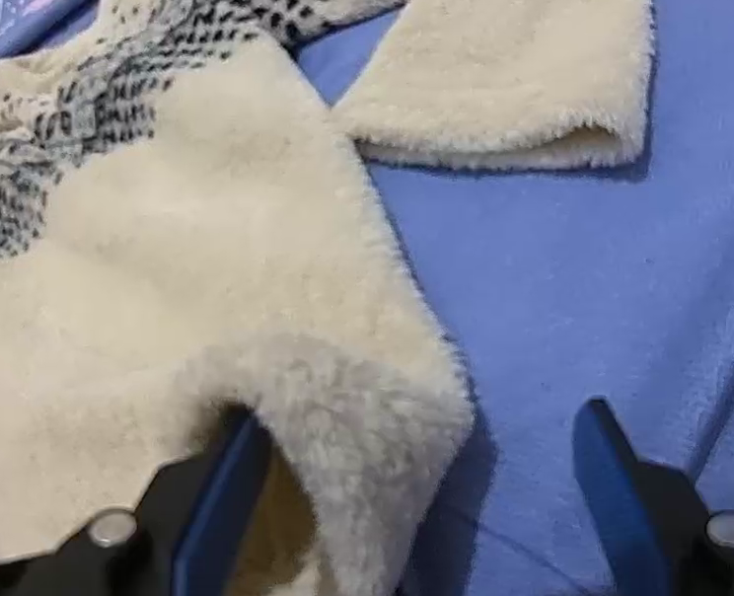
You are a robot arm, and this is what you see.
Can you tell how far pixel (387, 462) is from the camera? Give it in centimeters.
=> Depth: 11.9 cm.
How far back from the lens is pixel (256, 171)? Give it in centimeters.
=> Roughly 22.7 cm.
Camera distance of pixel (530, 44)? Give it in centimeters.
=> 19.0 cm or so.
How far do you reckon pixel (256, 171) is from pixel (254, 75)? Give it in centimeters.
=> About 5.2 cm, straight-line.
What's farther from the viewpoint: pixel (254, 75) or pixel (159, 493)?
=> Pixel (254, 75), by depth.
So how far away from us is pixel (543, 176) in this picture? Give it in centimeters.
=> It's 17.8 cm away.
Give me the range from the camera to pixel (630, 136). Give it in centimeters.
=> The depth is 15.7 cm.
